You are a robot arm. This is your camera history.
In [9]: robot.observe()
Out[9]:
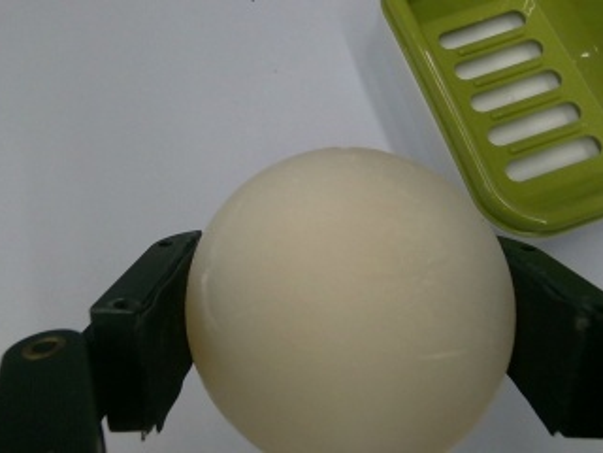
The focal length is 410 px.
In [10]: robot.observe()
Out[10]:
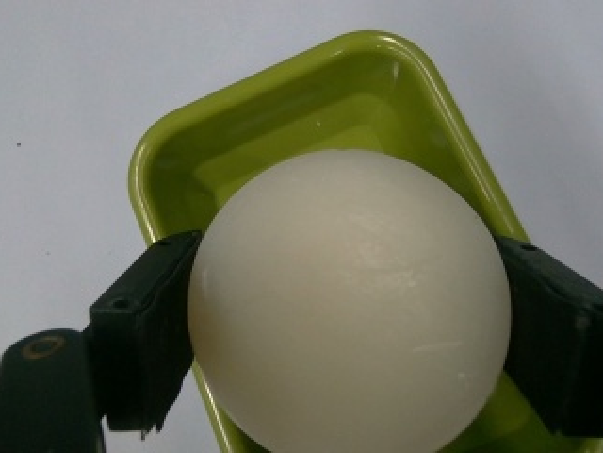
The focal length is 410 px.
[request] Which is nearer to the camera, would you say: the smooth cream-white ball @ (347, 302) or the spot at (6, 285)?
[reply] smooth cream-white ball @ (347, 302)
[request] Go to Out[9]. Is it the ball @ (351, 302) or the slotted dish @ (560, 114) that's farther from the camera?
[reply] slotted dish
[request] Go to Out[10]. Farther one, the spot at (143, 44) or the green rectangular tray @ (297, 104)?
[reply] spot at (143, 44)
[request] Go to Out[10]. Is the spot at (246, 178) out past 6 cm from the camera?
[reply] Yes.
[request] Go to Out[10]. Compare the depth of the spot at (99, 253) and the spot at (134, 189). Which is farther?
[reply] spot at (99, 253)
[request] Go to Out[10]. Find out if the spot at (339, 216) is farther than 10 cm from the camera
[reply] No.
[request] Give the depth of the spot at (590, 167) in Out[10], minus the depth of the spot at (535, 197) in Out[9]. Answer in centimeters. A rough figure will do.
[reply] -3
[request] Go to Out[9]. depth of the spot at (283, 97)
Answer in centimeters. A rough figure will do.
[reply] 20
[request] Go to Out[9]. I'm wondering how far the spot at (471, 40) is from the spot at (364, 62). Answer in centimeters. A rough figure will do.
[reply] 5
